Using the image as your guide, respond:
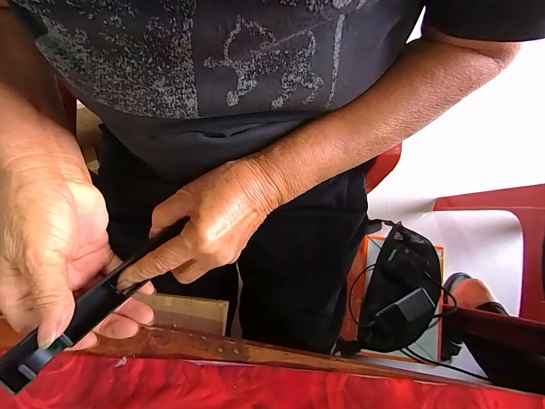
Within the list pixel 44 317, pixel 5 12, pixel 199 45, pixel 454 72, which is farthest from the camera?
pixel 5 12

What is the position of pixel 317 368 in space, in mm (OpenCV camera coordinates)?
(46, 165, 269)

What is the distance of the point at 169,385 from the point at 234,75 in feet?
0.944

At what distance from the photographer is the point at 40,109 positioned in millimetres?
229

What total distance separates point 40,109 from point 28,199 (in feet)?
0.324

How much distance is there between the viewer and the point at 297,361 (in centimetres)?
27.0

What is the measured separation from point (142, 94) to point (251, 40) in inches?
3.50

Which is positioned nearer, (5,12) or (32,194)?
(32,194)

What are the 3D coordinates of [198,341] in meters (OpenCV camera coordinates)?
(-0.076, 0.140, 0.274)

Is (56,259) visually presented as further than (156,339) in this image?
No

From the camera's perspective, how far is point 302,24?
0.148 m

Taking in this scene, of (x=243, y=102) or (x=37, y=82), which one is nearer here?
(x=243, y=102)

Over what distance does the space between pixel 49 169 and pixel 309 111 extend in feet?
0.677

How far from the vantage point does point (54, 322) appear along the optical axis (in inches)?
7.13

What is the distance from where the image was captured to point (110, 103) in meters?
0.200

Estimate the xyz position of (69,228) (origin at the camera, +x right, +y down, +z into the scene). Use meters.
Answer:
(-0.143, 0.017, 0.189)

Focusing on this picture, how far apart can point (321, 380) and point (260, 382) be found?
2.43 inches

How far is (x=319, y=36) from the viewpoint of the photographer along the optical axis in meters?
0.173

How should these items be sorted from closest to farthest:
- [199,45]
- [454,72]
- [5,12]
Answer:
[199,45] < [454,72] < [5,12]

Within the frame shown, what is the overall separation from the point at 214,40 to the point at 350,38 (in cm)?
8.9

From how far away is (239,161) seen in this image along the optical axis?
0.769 ft

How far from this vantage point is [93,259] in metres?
0.231

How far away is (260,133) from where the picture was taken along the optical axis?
0.239 m
